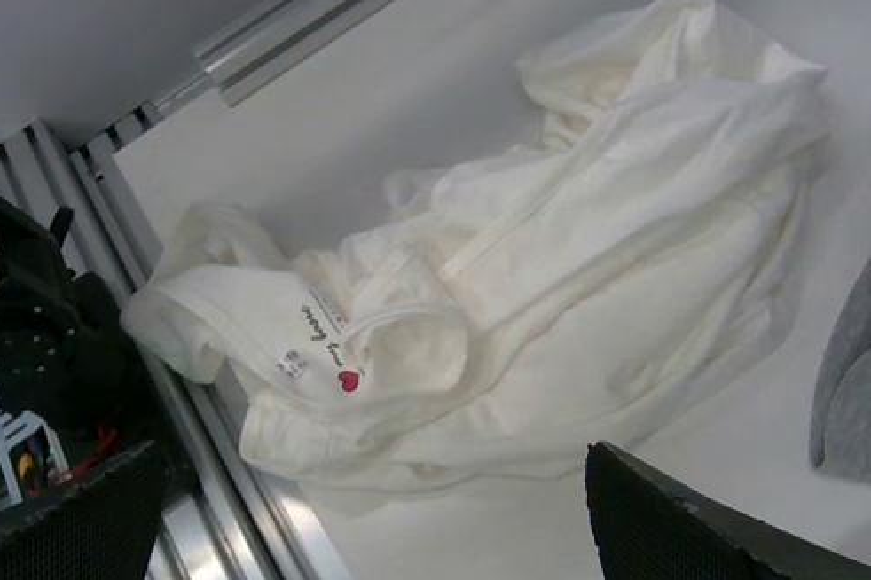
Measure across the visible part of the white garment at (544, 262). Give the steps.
Actual size: about 34.5 cm
Endpoints: (251, 400), (823, 133)
Size in the image = sqrt((823 - 251)^2 + (400 - 133)^2) = 631 px
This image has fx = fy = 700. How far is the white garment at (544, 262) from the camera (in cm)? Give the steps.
Distance = focal length * actual size / size in the image = 700 * 34.5 / 631 = 38.3 cm
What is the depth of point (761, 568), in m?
0.083
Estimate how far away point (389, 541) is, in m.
0.377
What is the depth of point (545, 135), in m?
0.459
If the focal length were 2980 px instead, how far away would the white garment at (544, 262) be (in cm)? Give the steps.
Distance = focal length * actual size / size in the image = 2980 * 34.5 / 631 = 162.9 cm
